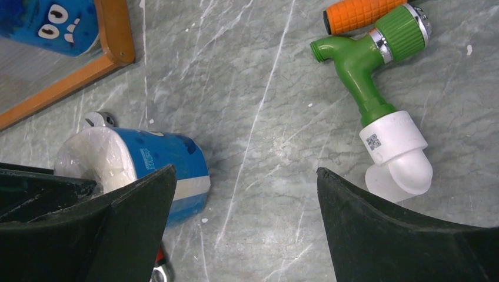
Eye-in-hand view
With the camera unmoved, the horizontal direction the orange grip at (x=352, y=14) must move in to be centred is left.
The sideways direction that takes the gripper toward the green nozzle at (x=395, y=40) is right.
